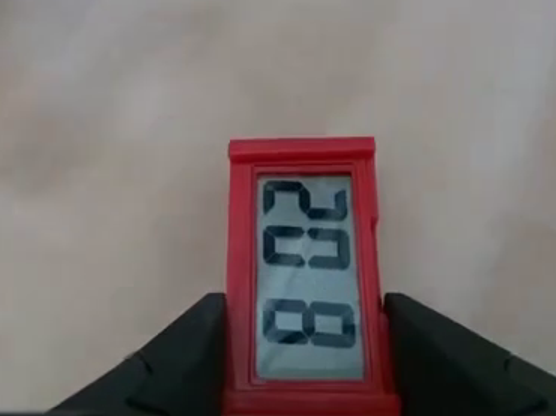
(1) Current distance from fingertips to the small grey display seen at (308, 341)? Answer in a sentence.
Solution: The Euclidean distance from the gripper fingertips to the small grey display seen at (308, 341) is 2.0cm.
